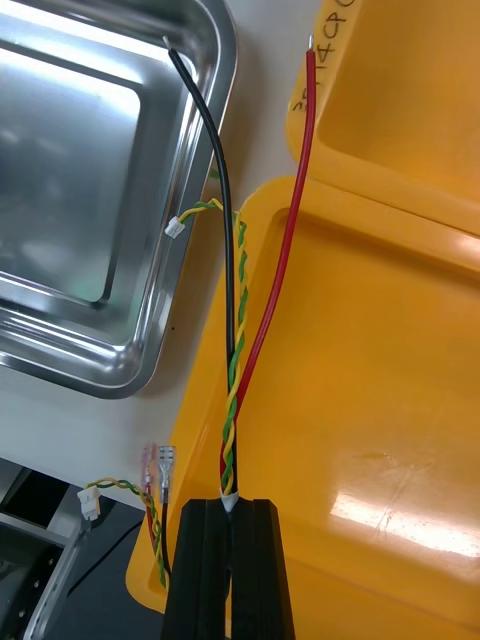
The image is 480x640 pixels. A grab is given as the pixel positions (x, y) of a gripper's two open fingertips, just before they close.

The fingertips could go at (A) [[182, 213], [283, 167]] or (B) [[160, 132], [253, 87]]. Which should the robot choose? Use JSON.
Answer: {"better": "B", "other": "off_balance"}

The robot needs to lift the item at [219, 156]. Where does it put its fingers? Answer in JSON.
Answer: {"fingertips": [[185, 132], [233, 102]]}

